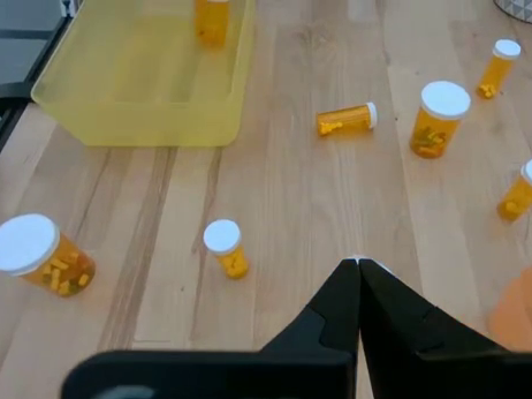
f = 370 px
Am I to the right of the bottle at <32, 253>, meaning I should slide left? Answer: yes
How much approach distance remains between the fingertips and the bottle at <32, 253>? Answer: roughly 5 inches
